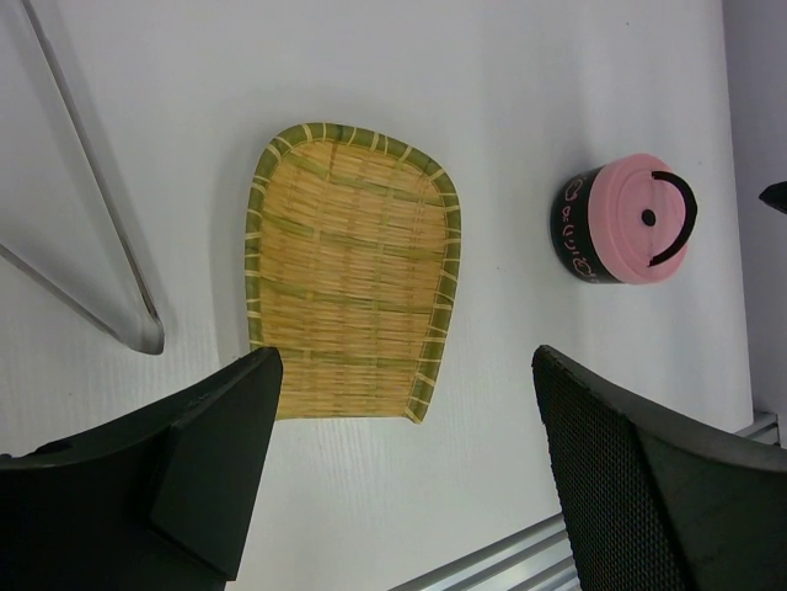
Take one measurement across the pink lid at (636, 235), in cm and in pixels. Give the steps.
Physical span ≈ 12.1 cm
Opposite edges: (636, 154), (636, 283)
Apparent span = 283 - 154 = 129 px
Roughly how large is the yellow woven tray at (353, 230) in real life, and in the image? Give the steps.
Physical span ≈ 20.6 cm
Opposite edges: (346, 415), (356, 128)
Apparent span = √((356 - 346)² + (415 - 128)²) = 287 px
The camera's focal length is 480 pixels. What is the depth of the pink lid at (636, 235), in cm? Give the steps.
Distance = focal length · physical span / apparent span = 480 · 12.1 / 129 = 45.0 cm
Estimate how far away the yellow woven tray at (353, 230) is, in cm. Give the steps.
Distance = focal length · physical span / apparent span = 480 · 20.6 / 287 = 34.5 cm
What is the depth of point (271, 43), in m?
0.349
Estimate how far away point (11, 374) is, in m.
0.270
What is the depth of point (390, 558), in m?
0.387
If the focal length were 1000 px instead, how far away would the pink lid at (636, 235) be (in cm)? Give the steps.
Distance = focal length · physical span / apparent span = 1000 · 12.1 / 129 = 93.8 cm
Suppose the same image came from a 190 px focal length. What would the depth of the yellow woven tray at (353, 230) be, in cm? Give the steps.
Distance = focal length · physical span / apparent span = 190 · 20.6 / 287 = 13.6 cm
